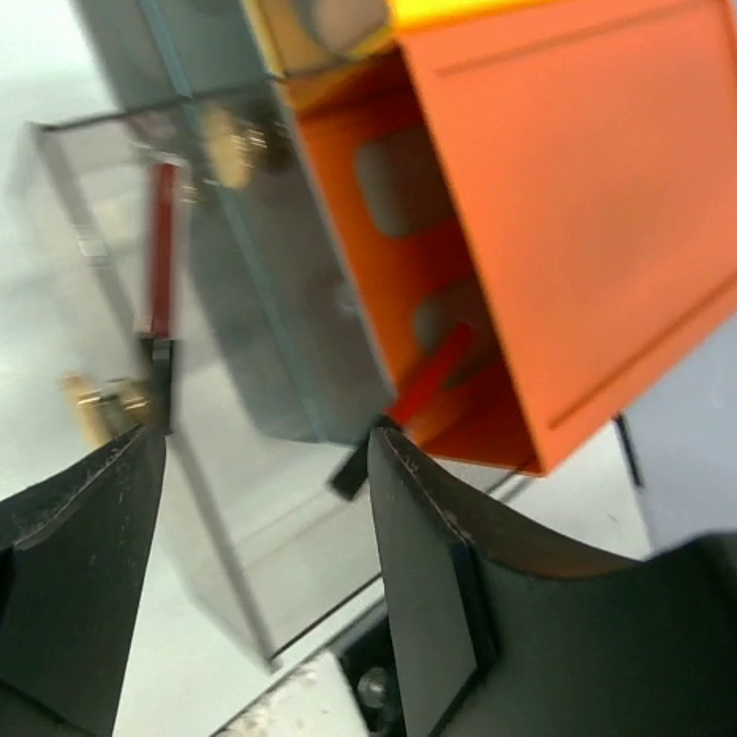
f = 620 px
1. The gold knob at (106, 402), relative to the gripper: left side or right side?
left
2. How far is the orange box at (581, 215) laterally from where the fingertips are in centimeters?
12.1 centimeters to the right
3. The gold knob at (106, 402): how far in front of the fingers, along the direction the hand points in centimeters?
2.3 centimeters
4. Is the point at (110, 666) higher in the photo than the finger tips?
no
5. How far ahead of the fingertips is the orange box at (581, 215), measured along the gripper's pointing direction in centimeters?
12.1 centimeters
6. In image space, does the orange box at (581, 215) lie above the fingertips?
yes
